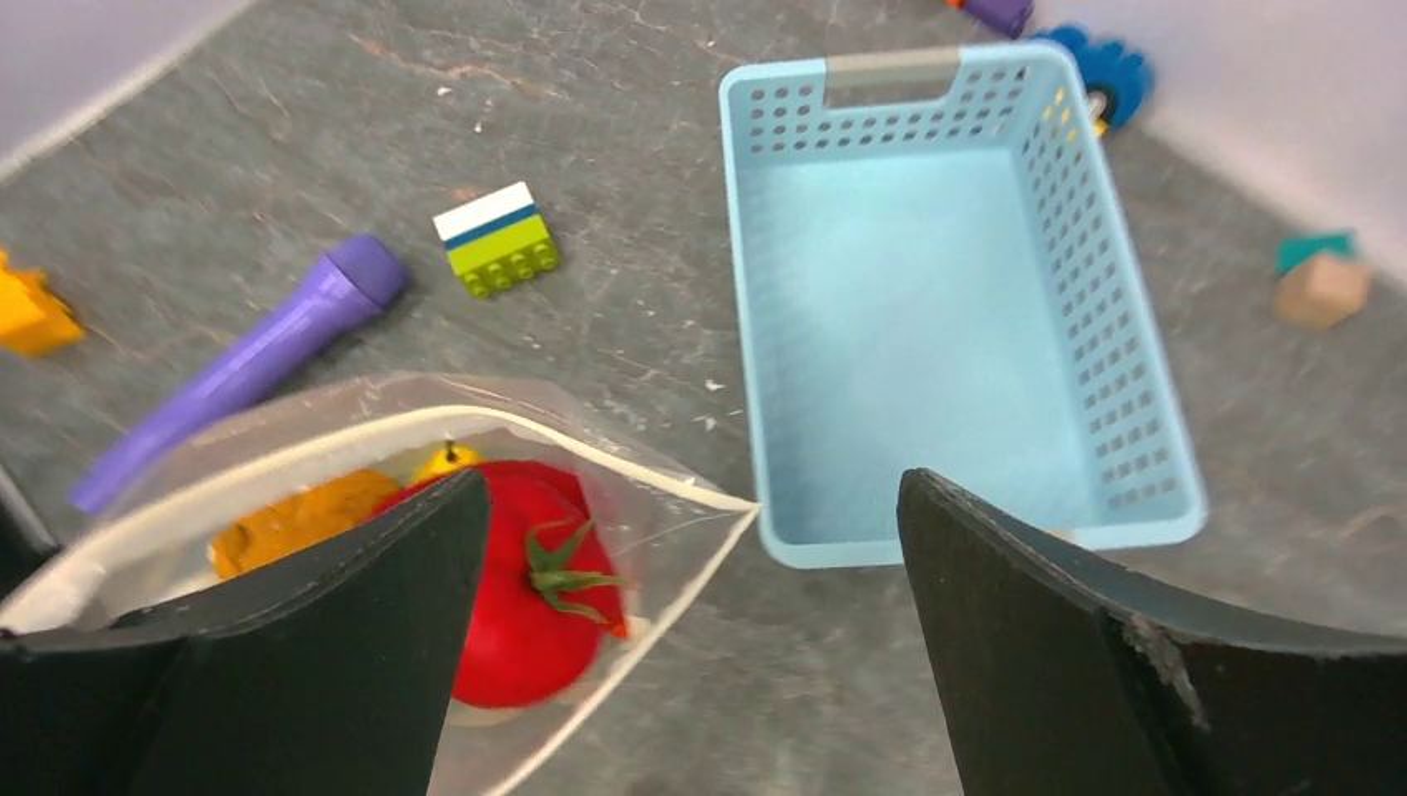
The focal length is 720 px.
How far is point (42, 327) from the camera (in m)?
0.462
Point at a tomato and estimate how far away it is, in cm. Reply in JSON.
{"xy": [550, 609], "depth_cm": 24.1}
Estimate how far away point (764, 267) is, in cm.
47.5
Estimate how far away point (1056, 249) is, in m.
0.444
